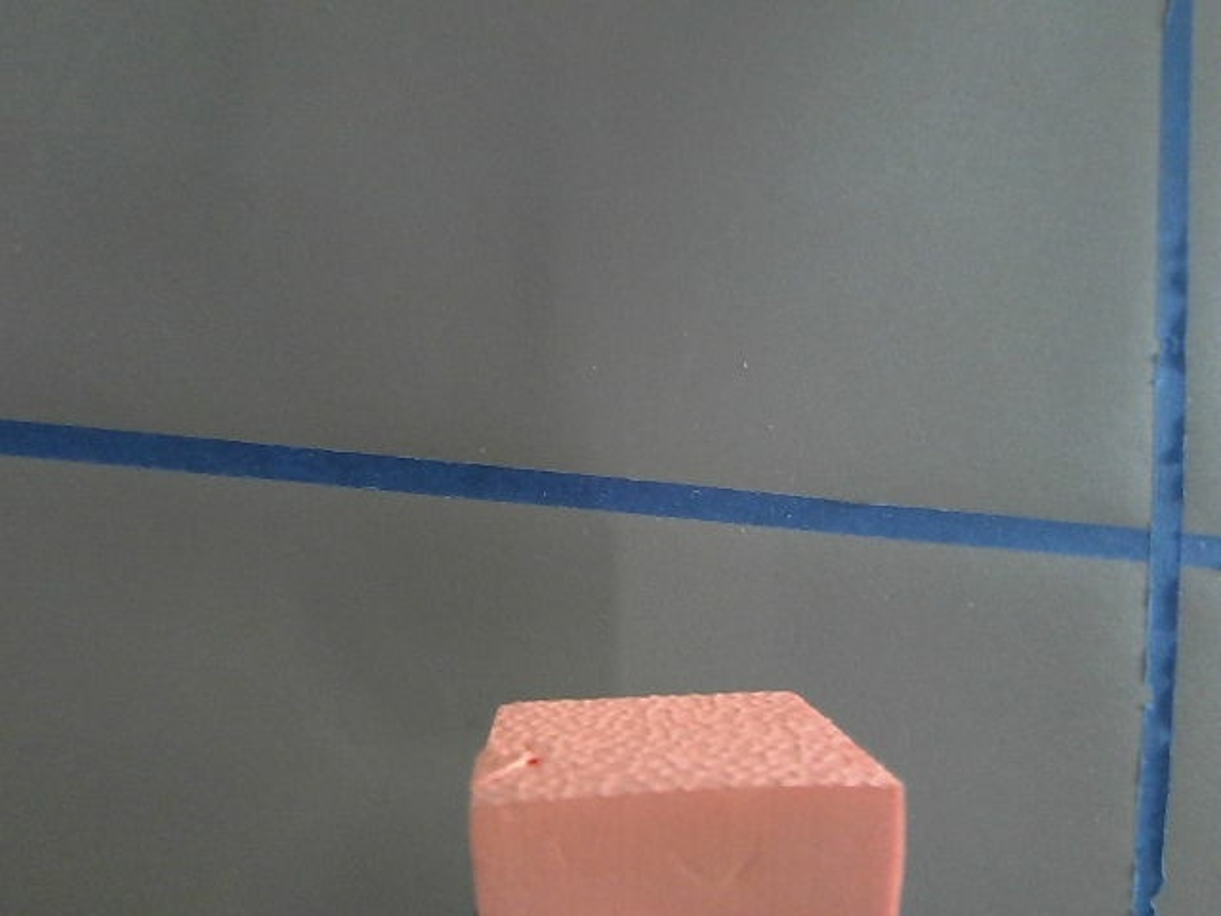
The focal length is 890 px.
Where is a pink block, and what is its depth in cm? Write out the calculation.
Position in the image: (722, 802)
Edge pixels: (472, 804), (903, 804)
Size in the image = 903 - 472 = 431 px
True size: about 5.9 cm
Distance = focal length * true size / size in the image = 890 * 5.9 / 431 = 12.2 cm
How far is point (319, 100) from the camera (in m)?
0.256
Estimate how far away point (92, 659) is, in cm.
24.2
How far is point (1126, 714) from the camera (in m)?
0.260
